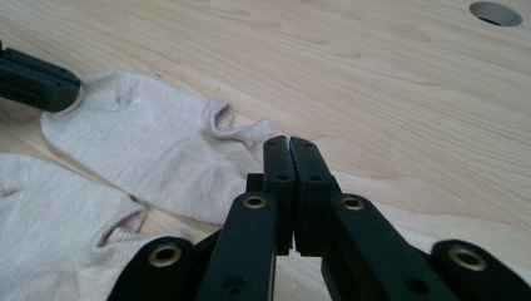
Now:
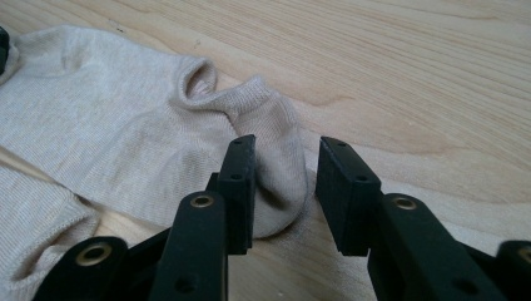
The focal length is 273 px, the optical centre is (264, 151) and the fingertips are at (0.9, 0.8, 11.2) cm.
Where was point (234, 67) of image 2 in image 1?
[246, 108]
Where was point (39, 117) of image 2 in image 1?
[103, 139]
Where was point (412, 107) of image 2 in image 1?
[374, 145]
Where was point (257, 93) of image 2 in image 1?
[266, 130]
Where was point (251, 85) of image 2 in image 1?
[262, 125]
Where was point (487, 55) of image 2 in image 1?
[429, 111]
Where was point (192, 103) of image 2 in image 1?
[222, 134]
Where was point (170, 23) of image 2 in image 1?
[197, 72]
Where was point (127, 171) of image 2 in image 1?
[170, 180]
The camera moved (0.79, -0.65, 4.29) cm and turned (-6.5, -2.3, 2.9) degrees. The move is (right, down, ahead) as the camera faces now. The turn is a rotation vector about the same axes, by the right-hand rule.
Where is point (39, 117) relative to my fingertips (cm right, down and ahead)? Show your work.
Same point in image 1: (103, 139)
Lens distortion: small
With the camera's turn undone = (103, 139) rotated by (6.5, 2.3, -2.9) degrees = (115, 116)
Parallax in x = 115 - 39 = 76 px
Pixels from centre = 115 - 264 = -149 px
Depth = (focal length × move right - pixels from centre × move ahead) / parallax = (273 × 0.79 - (-149) × 4.29) / 76 = (215.67 - (-639.21)) / 76 = 854.88 / 76 = 11.2 cm
Right of the camera = (x - centre x) × depth / focal length = (39 - 264) × 11.2 / 273 = -9.2 cm
Down from the camera = (y - centre y) × depth / focal length = (117 - 151) × 11.2 / 273 = -1.4 cm
Offset = (right, down, depth) - fingertips = (-9.2, -1.4, 11.2) - (0.9, 0.8, 11.2) = (-10.1, -2.2, 0.0) cm
Between the fingers? no
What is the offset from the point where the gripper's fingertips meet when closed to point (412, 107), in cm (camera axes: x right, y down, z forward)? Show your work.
Same point in image 1: (374, 145)
Lens distortion: small
With the camera's turn undone = (374, 145) rotated by (6.5, 2.3, -2.9) degrees = (387, 107)
Parallax in x = 387 - 412 = -25 px
Pixels from centre = 387 - 264 = 123 px
Depth = (focal length × move right - pixels from centre × move ahead) / parallax = (273 × 0.79 - 123 × 4.29) / (-25) = (215.67 - 527.67) / (-25) = -312 / (-25) = 12.5 cm
Right of the camera = (x - centre x) × depth / focal length = (412 - 264) × 12.5 / 273 = 6.8 cm
Down from the camera = (y - centre y) × depth / focal length = (107 - 151) × 12.5 / 273 = -2.0 cm
Offset = (right, down, depth) - fingertips = (6.8, -2.0, 12.5) - (0.9, 0.8, 11.2) = (5.9, -2.8, 1.3) cm
Between the fingers? no
